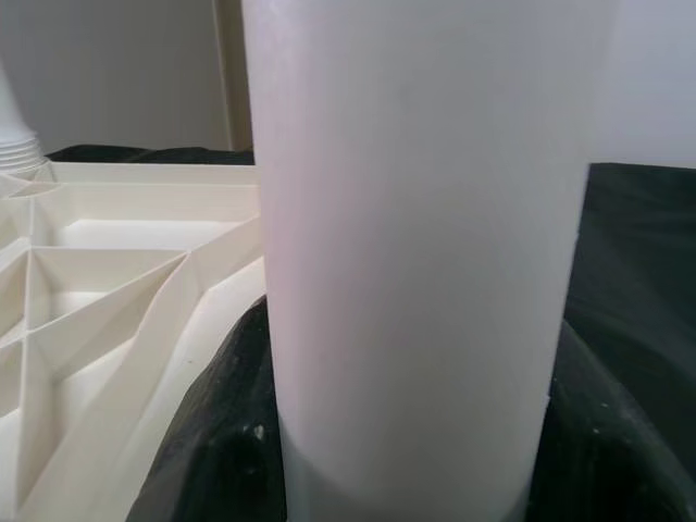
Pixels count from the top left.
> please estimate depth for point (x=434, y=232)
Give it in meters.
0.05 meters
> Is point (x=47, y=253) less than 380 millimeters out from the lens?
yes
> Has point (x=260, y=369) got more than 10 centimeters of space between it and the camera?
no
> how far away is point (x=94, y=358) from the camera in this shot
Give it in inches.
9 inches
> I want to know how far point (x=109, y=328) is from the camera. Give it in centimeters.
23 centimeters
